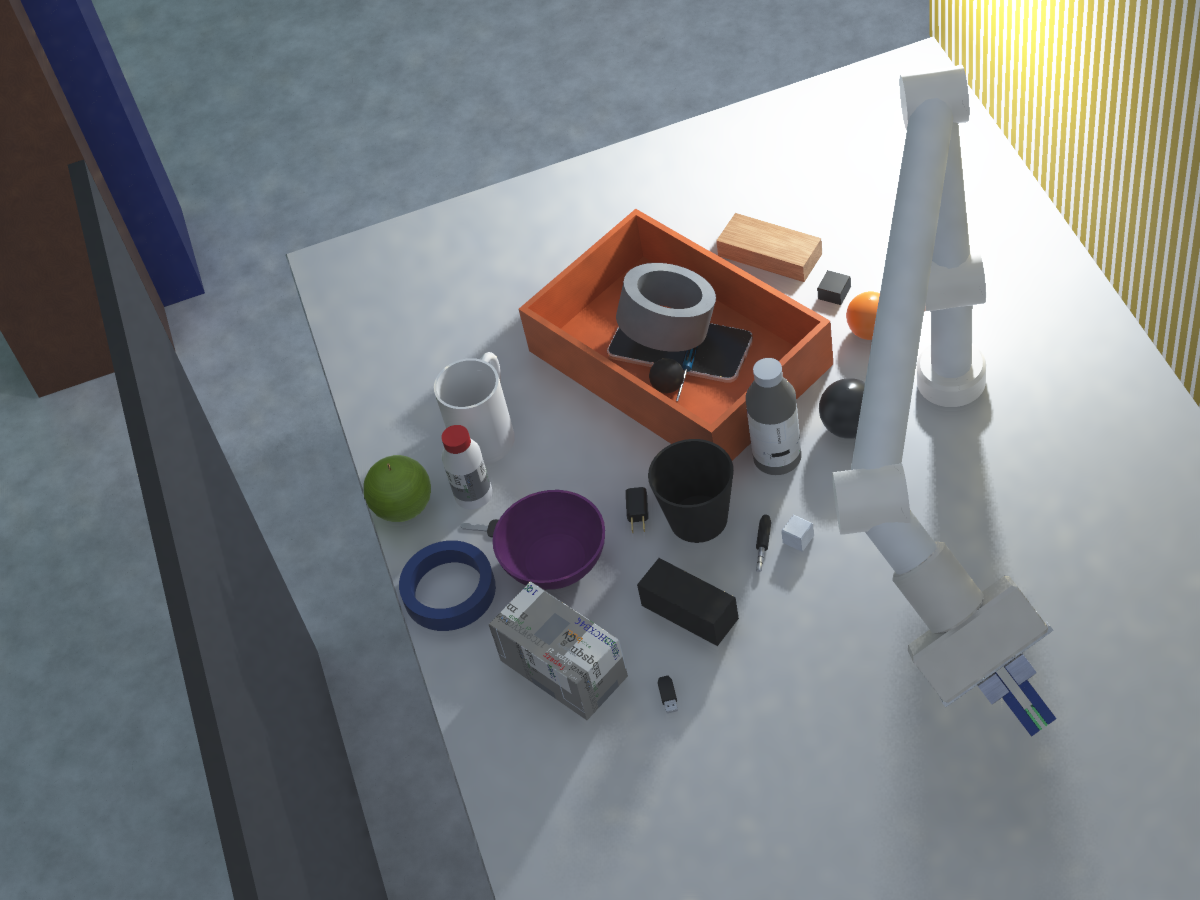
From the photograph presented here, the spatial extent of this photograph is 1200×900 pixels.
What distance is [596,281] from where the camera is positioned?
2.319 m

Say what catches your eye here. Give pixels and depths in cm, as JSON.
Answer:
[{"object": "block", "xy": [834, 287], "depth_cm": 226.9}]

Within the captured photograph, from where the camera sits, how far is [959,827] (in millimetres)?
1849

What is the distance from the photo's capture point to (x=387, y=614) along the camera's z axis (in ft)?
10.295

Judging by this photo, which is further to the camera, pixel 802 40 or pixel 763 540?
pixel 802 40

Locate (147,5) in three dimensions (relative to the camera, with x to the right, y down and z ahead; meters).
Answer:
(-0.985, -0.967, 4.225)

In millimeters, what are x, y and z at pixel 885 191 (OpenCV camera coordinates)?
(350, -317, 2381)

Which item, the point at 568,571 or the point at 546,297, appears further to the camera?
the point at 546,297

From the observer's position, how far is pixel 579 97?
3843 millimetres

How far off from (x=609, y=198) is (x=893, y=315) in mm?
685

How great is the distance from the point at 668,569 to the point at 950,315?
1.325 feet

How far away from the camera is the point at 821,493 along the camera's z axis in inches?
83.20

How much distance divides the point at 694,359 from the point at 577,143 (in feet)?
5.288

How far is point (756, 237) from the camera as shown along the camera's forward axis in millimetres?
2326

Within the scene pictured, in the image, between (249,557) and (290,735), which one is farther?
(249,557)

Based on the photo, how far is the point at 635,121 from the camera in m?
3.777

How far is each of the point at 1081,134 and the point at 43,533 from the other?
1.966 meters

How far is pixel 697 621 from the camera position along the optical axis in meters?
1.997
